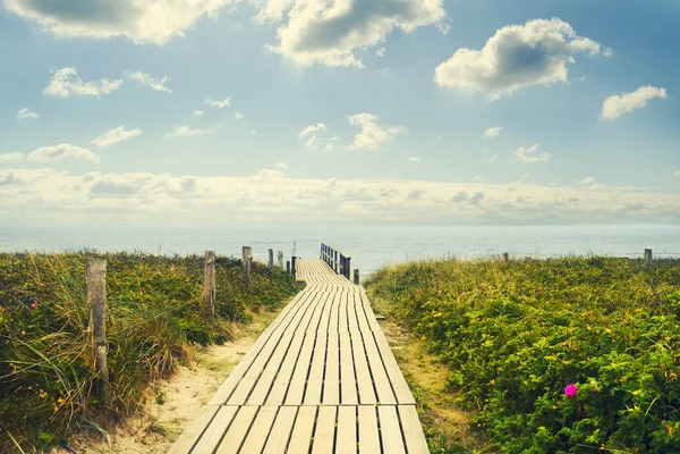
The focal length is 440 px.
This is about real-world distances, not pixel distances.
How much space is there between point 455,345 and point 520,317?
110 centimetres

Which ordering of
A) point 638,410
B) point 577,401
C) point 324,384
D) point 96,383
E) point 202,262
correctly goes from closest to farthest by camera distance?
point 638,410, point 577,401, point 96,383, point 324,384, point 202,262

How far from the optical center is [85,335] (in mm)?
4727

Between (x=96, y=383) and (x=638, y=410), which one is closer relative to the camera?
(x=638, y=410)

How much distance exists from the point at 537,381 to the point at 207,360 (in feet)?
15.6

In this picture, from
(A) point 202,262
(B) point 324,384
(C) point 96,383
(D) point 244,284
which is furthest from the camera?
(A) point 202,262

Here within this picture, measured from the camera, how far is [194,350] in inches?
269

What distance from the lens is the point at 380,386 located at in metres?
5.26

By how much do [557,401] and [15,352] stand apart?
196 inches

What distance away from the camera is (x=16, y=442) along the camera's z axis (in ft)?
11.2

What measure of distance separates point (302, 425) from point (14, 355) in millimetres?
2805

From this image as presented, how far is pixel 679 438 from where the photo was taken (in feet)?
9.23

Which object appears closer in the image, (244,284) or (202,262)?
(244,284)

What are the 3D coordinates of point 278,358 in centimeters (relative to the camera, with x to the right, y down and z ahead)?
(-91, 192, 644)

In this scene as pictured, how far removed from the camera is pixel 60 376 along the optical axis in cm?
418

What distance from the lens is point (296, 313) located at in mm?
10281

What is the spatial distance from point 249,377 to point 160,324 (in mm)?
1707

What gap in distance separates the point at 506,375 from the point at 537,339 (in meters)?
0.64

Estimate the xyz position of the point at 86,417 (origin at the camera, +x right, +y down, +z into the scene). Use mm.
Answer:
(-2378, 1782, 4117)

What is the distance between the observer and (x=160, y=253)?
54.8ft

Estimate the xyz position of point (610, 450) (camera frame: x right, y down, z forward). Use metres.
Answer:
(1.91, 1.57, 3.10)

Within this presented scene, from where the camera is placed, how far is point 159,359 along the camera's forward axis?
5.71m

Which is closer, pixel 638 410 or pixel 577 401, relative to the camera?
pixel 638 410
